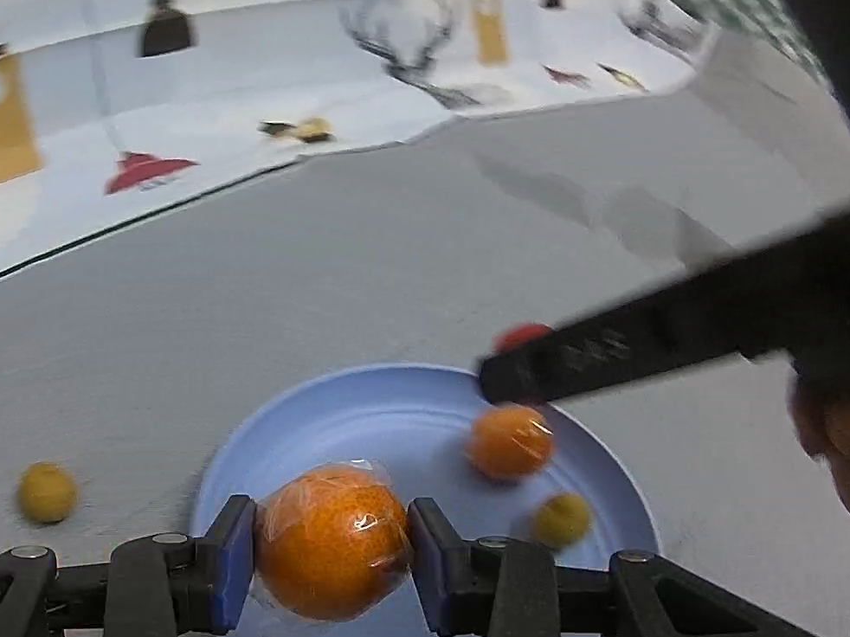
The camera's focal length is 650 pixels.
Question: Do you know how wide the orange near (331, 541) is? Tell me briefly.
Answer: About 4 centimetres, judging by the image.

Question: Say the depth of the orange near (331, 541). Answer in a sentence.
Answer: The depth is 13 centimetres.

Question: Farther one, the light blue plate near (398, 416) or the yellowish fruit near (48, 494)? Answer in a sentence.
Answer: That's the light blue plate.

